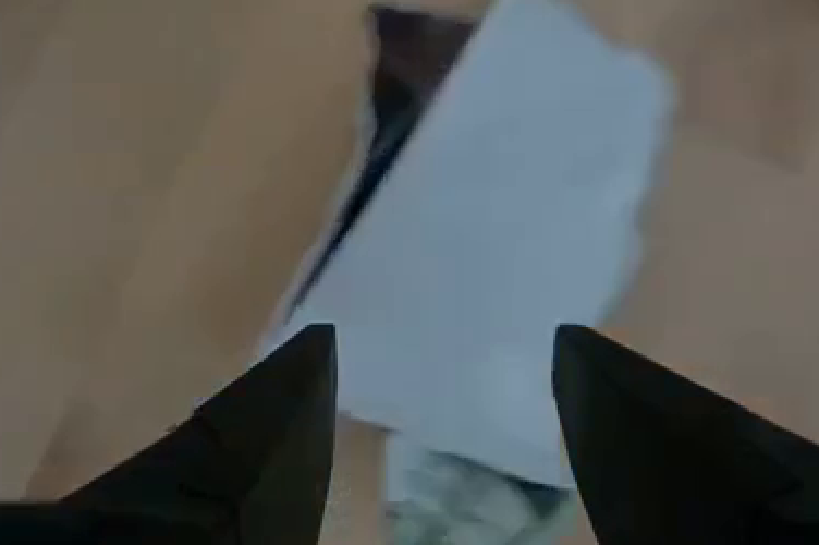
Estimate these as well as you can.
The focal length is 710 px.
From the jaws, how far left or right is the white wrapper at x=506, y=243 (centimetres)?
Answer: Right 1.6 centimetres.
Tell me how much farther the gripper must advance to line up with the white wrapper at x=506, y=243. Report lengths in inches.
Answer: 2.1 inches.
